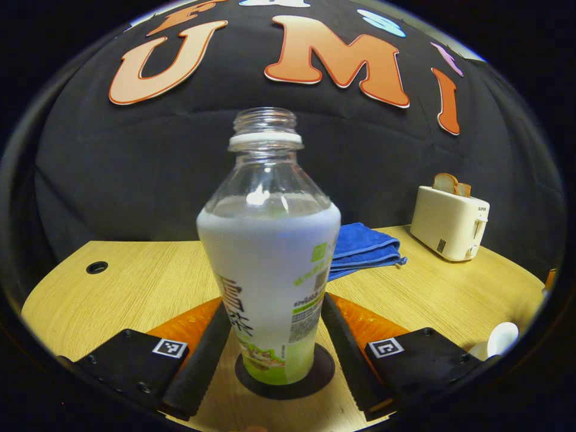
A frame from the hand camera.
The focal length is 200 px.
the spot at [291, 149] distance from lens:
81 mm
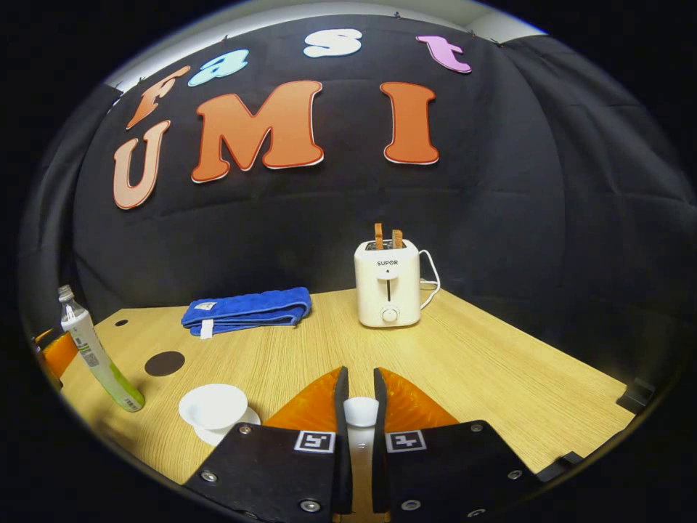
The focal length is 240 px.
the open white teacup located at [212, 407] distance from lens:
151 mm
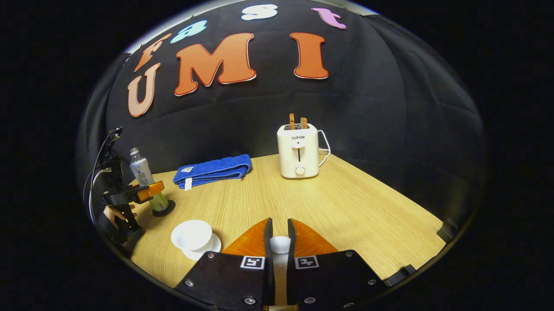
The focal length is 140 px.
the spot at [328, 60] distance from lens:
450 mm
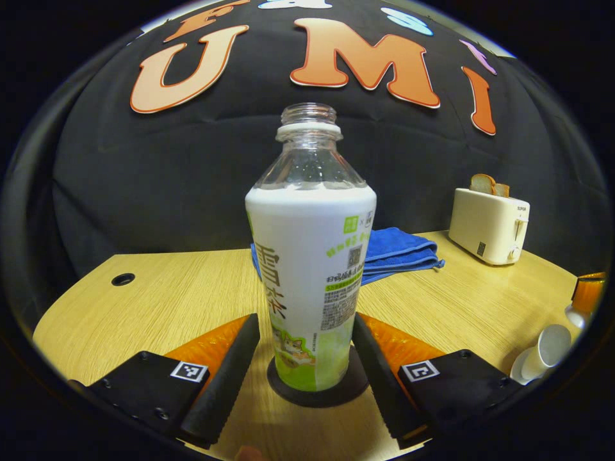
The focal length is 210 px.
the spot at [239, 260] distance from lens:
379 mm
